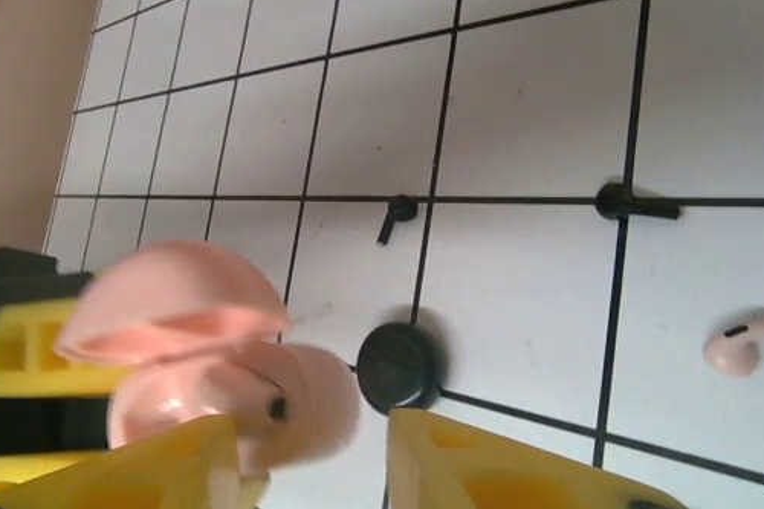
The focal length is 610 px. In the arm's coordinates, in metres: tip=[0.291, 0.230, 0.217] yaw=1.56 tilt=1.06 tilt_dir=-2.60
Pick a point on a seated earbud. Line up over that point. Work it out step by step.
Seated earbud: at (277, 408)
Going straight down, the gripper lands at: (678, 445)
Offset right in the picture ~ -0.007 m
Offset up in the picture ~ 0.006 m
Picture right, in the arm's axes = (cos(yaw), sin(yaw)) = (cos(1.56), sin(1.56)) = (0.011, 1.000)
Picture up, in the arm's axes = (-sin(yaw), cos(yaw)) = (-1.000, 0.011)
Move = offset right * picture right + offset up * picture up = -0.007 * (0.011, 1.000) + 0.006 * (-1.000, 0.011) = (-0.006, -0.007) m
Target = tip + move = (0.291, 0.230) + (-0.006, -0.007) = (0.285, 0.223) m
Distance to move = sqrt((-0.006)**2 + (-0.007)**2) = 0.009 m
Lined up already (within 0.02 m)? 0.009 < 0.02, so yes
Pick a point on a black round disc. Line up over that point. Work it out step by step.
Black round disc: at (399, 366)
Going straight down, the gripper lands at: (678, 445)
Offset right in the picture ~ -0.112 m
Offset up in the picture ~ 0.041 m
Picture right, in the arm's axes = (cos(yaw), sin(yaw)) = (cos(1.56), sin(1.56)) = (0.011, 1.000)
Picture up, in the arm's axes = (-sin(yaw), cos(yaw)) = (-1.000, 0.011)
Move = offset right * picture right + offset up * picture up = -0.112 * (0.011, 1.000) + 0.041 * (-1.000, 0.011) = (-0.042, -0.112) m
Target = tip + move = (0.291, 0.230) + (-0.042, -0.112) = (0.249, 0.118) m
Distance to move = sqrt((-0.042)**2 + (-0.112)**2) = 0.120 m
Lined up already (within 0.02 m)? 0.120 >= 0.02, so no
